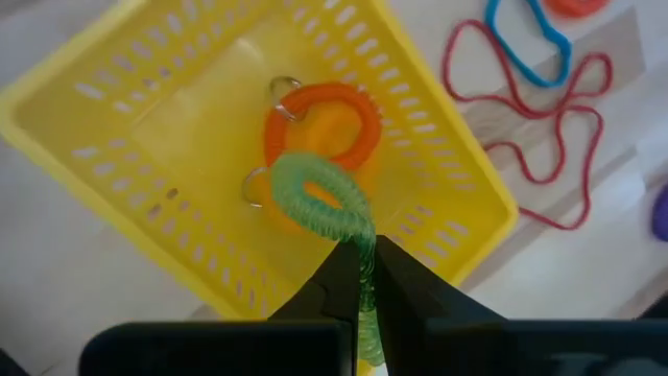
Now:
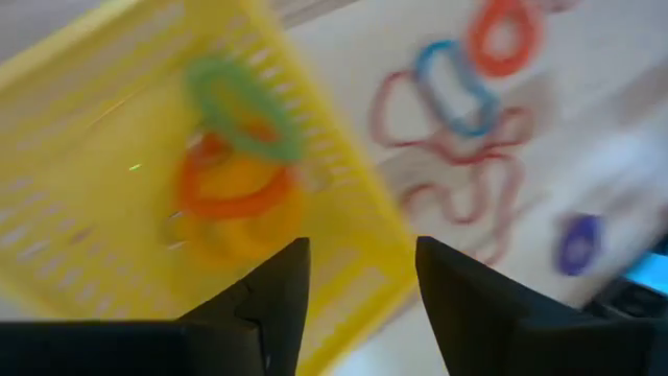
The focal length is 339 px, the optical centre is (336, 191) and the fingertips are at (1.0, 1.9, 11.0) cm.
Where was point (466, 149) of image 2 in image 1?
[541, 102]
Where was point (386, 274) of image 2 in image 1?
[472, 227]
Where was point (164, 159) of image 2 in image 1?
[244, 117]
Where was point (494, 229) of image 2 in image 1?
[575, 189]
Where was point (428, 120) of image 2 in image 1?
[500, 71]
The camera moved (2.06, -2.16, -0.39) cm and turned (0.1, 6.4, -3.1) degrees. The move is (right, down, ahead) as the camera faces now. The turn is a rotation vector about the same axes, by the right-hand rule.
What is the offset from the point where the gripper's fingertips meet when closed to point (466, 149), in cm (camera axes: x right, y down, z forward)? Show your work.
In image 1: (541, 102)
Lens distortion: small
Without the rotation = (541, 102) rotated by (-0.1, -6.4, 3.1) degrees = (496, 117)
Shift in y = 117 - 149 = -32 px
Pixels from centre = 117 - 191 = -74 px
Depth = (focal length · move down - pixels from centre · move ahead) / shift = (339 · (-2.16) - (-74) · (-0.39)) / (-32) = (-732.24 - 28.86) / (-32) = -761.1 / (-32) = 23.8 cm
Right of the camera = (x - centre x) · depth / focal length = (466 - 336) · 23.8 / 339 = 9.1 cm
Down from the camera = (y - centre y) · depth / focal length = (149 - 191) · 23.8 / 339 = -2.9 cm
From the fingertips = (right, down, depth) - fingertips = (9.1, -2.9, 23.8) - (1.0, 1.9, 11.0) = (8.1, -4.8, 12.8) cm
Between the fingers? no
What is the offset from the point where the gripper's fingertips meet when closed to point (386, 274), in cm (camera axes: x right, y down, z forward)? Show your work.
In image 1: (472, 227)
Lens distortion: small
Without the rotation = (472, 227) rotated by (-0.1, -6.4, 3.1) degrees = (428, 232)
Shift in x = 428 - 386 = 42 px
Pixels from centre = 428 - 336 = 92 px
Depth = (focal length · move right - pixels from centre · move ahead) / shift = (339 · 2.06 - 92 · (-0.39)) / 42 = (698.34 - (-35.88)) / 42 = 734.22 / 42 = 17.5 cm
Right of the camera = (x - centre x) · depth / focal length = (386 - 336) · 17.5 / 339 = 2.6 cm
Down from the camera = (y - centre y) · depth / focal length = (274 - 191) · 17.5 / 339 = 4.3 cm
From the fingertips = (right, down, depth) - fingertips = (2.6, 4.3, 17.5) - (1.0, 1.9, 11.0) = (1.6, 2.4, 6.5) cm
Between the fingers? no
